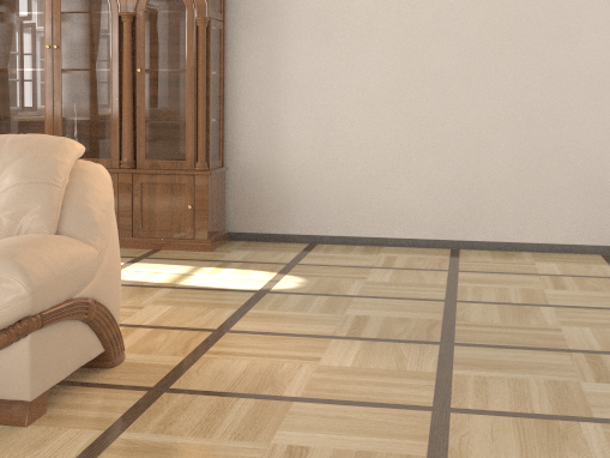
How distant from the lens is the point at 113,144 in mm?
7283

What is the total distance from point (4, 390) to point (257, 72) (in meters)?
4.64

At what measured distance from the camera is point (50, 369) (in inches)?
137

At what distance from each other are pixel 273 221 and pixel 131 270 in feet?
5.33

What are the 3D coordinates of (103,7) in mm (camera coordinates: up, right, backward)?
(1510, -1375, -7180)

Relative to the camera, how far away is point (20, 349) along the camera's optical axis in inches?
131

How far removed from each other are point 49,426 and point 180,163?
402cm

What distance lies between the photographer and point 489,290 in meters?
5.95

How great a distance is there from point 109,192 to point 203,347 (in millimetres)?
806

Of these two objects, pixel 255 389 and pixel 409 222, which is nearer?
pixel 255 389

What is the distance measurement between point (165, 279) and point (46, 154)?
222cm

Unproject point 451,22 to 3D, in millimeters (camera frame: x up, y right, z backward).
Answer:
(1423, 1001, -7403)

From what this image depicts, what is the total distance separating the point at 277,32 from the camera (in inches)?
299

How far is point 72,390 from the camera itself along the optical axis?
12.3 feet

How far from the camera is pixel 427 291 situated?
19.3 ft

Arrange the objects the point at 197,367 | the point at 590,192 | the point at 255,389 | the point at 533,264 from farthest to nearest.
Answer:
the point at 590,192 → the point at 533,264 → the point at 197,367 → the point at 255,389

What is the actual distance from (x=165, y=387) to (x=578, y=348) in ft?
6.04

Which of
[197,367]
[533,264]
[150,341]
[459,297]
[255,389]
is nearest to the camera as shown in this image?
[255,389]

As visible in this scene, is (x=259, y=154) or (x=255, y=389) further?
(x=259, y=154)

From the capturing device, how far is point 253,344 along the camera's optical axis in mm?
4534

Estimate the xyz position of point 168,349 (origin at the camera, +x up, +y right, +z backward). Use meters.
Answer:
(-0.50, -0.57, -4.41)

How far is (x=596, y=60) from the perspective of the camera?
7.30m

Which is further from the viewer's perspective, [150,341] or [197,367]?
[150,341]
